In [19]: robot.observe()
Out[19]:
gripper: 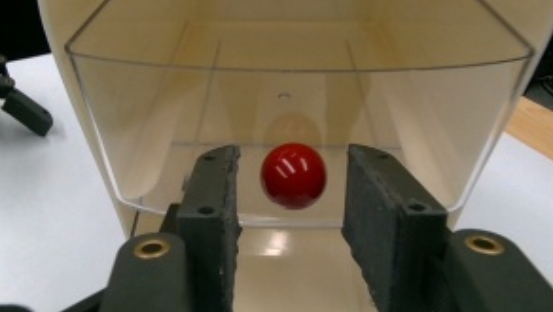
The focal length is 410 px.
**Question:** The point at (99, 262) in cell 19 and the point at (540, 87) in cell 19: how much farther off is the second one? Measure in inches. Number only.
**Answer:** 57.2

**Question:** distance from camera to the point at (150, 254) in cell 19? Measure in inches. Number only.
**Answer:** 2.6

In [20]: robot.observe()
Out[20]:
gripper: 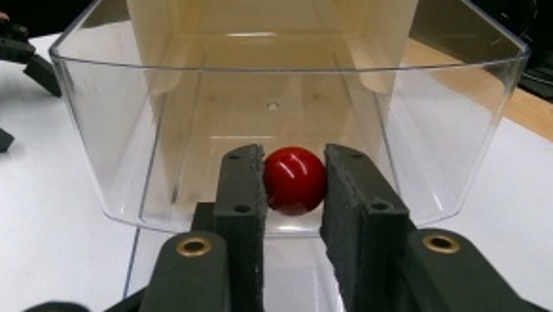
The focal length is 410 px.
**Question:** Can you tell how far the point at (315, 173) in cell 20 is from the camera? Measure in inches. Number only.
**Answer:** 3.9

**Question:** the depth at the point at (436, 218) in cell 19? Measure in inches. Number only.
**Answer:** 2.9

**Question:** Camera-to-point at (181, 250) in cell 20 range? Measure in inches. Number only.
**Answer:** 2.6

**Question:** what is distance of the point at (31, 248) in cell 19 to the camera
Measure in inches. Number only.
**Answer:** 9.9

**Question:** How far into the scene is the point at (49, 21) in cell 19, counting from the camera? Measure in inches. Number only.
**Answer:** 4.0

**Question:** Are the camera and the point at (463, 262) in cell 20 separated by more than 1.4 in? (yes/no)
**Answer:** yes

